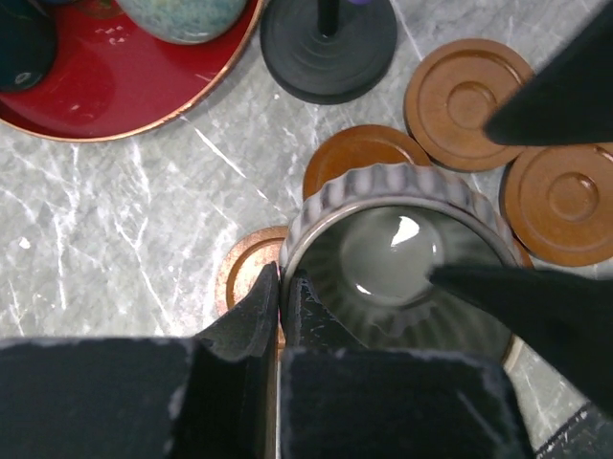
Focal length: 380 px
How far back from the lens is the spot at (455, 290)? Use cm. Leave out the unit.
11.2
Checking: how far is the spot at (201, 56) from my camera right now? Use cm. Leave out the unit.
31.7
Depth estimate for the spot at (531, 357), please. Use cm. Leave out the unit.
30.5
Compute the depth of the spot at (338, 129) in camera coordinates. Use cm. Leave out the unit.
31.8
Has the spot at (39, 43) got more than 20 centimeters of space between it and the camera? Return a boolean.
true
